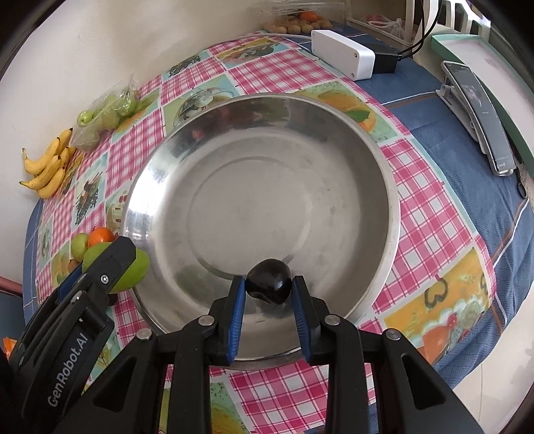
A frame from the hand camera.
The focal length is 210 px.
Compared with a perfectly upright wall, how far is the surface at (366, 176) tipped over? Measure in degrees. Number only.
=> 25
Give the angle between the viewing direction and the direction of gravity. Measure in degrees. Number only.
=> 24
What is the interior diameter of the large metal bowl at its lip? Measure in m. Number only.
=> 0.216
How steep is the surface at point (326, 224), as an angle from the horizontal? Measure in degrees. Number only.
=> 4
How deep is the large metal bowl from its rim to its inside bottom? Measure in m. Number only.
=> 0.031
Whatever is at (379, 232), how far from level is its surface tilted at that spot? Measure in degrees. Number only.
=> 69
